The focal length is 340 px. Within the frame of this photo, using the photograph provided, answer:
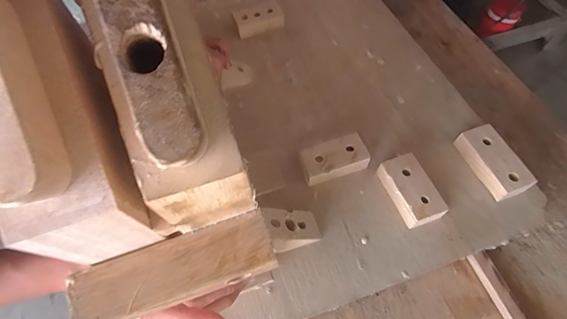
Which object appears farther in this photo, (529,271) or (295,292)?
(529,271)

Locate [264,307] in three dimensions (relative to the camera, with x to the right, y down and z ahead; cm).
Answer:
(-1.9, 14.7, 33.7)

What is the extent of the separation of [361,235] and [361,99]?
18.9cm

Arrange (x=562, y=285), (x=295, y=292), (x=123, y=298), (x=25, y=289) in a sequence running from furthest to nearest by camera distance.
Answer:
(x=562, y=285)
(x=295, y=292)
(x=25, y=289)
(x=123, y=298)

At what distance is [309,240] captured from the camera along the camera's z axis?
353mm

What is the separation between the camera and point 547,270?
1.271 feet

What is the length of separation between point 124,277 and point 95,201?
0.147 ft

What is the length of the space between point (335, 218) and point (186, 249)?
0.277 m

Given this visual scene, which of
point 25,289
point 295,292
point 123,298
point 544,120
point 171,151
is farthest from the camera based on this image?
point 544,120

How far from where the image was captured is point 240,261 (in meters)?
0.121

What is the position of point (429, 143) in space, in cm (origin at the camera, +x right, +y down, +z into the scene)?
(18.2, -2.0, 43.0)

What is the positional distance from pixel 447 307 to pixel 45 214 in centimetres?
39.7

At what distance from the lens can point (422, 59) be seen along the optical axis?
0.501 metres

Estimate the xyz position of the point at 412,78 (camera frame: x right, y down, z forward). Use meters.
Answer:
(0.182, -0.114, 0.483)

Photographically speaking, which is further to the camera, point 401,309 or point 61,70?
point 401,309

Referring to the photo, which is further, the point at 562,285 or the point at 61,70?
the point at 562,285

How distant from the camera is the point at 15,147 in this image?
7.1 centimetres

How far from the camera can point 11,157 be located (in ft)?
0.232

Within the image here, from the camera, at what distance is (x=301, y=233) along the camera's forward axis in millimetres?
349

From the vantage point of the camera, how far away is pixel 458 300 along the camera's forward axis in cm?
37.5

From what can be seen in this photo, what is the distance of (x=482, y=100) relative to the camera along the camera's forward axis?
51.5 centimetres

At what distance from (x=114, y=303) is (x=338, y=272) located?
27.1 cm

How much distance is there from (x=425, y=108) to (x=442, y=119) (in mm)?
26
